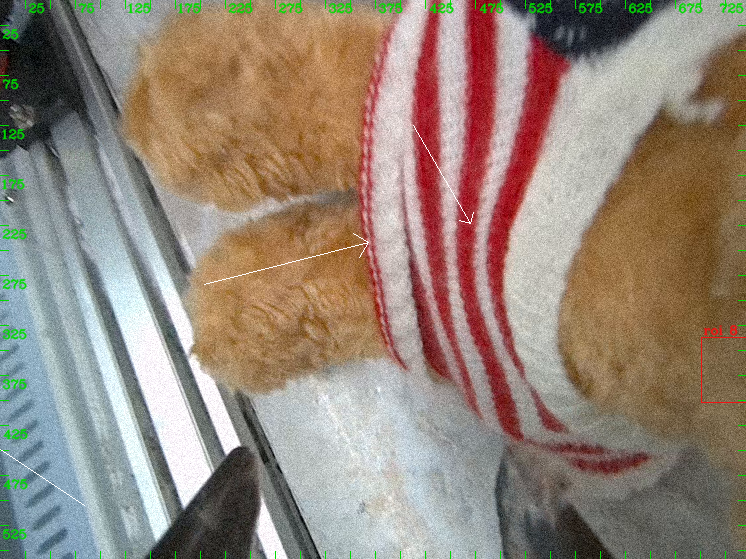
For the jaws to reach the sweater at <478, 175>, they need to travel 2.4 centimetres to the right, 5.3 centimetres up and 2.4 centimetres forward.
